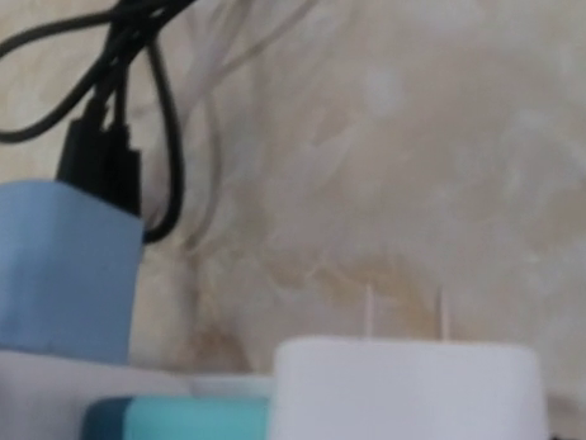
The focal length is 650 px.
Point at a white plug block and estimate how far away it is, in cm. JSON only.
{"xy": [349, 392], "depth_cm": 8.5}
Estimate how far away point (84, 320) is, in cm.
14.4
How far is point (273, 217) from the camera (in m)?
0.19
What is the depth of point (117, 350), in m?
0.15
